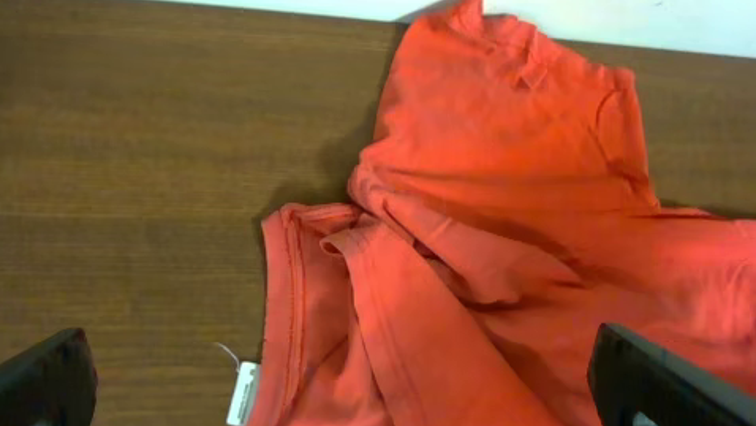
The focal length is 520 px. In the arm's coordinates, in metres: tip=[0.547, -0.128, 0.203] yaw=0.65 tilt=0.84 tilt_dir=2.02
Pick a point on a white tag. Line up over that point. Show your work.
White tag: at (241, 393)
Spot straight below the gripper: (266, 362)
Gap right in the picture: about -0.012 m
Gap up in the picture: about -0.016 m
Picture right, in the arm's axes = (cos(yaw), sin(yaw)) = (cos(0.65), sin(0.65)) = (0.796, 0.605)
Picture up, in the arm's axes = (-sin(yaw), cos(yaw)) = (-0.605, 0.796)
Move = gap right * picture right + gap up * picture up = -0.012 * (0.796, 0.605) + (-0.016) * (-0.605, 0.796) = (0.000, -0.020) m
New position = tip + move = (0.547, -0.128) + (0.000, -0.020) = (0.547, -0.148) m
Length of the move = sqrt(0.000^2 + (-0.020)^2) = 0.02000 m
Lined up to begin with (within 0.02 m)? 0.02000 >= 0.02, so no
